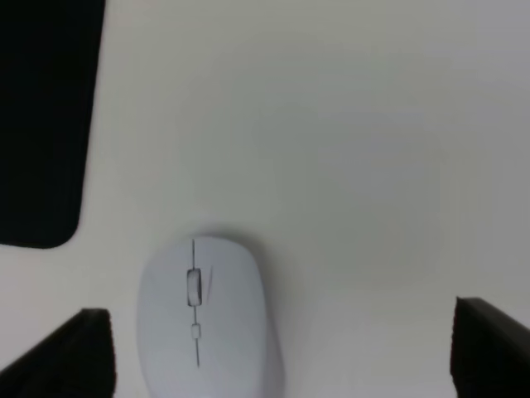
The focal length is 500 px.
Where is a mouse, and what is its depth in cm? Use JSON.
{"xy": [202, 315], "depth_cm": 22.6}
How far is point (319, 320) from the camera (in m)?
0.243
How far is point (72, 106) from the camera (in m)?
0.257
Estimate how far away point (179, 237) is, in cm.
25.2
